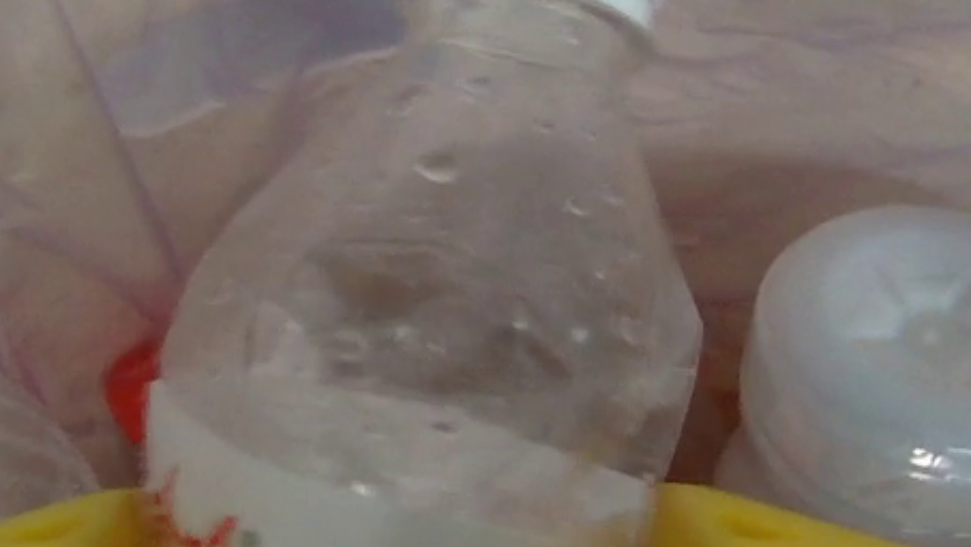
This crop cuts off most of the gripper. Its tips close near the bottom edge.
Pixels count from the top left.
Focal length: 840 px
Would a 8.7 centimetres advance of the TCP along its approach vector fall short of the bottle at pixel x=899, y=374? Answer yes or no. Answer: no
